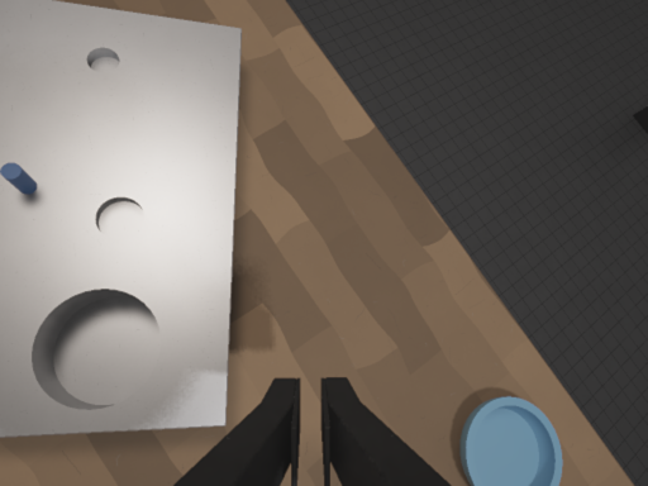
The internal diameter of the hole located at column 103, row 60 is 0.015m.
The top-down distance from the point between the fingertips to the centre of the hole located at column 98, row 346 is 0.085m.
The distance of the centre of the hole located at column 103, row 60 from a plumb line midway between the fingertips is 0.191m.
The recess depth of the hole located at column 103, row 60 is 0.007m.
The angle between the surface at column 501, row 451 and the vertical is 90°.
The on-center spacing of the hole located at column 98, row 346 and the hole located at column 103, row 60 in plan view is 0.144m.
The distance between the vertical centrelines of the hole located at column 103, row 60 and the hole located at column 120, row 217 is 0.087m.
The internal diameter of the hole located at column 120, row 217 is 0.021m.
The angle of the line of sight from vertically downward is 21°.
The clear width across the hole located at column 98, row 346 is 0.050m.
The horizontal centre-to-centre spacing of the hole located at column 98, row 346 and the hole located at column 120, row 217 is 0.058m.
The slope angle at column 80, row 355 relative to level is 0°.
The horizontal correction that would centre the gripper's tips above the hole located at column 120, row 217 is 0.113m.
